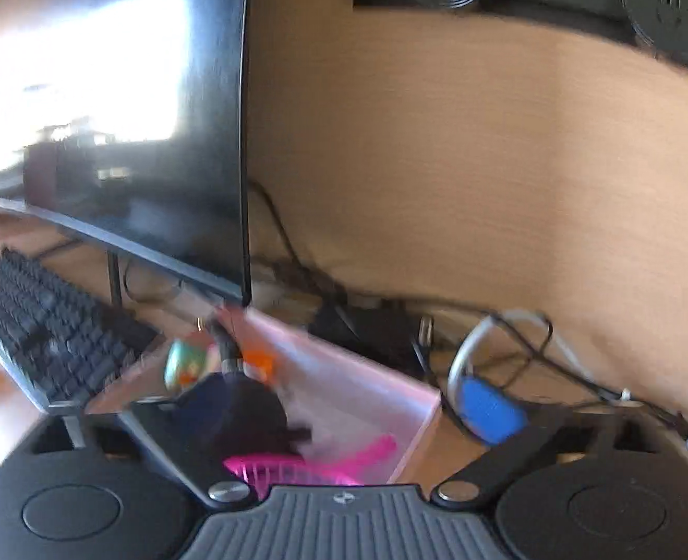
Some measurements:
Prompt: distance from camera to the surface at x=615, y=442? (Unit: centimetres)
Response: Its depth is about 6.3 cm.

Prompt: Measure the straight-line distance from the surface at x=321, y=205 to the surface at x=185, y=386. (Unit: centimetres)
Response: The distance is about 20.8 cm.

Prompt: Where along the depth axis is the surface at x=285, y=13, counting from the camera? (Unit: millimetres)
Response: About 282 mm from the camera.

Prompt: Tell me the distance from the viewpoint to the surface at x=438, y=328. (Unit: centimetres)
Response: Looks like 35.6 cm.

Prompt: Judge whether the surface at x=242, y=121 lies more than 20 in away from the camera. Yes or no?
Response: No

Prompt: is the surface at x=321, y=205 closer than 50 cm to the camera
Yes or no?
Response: Yes

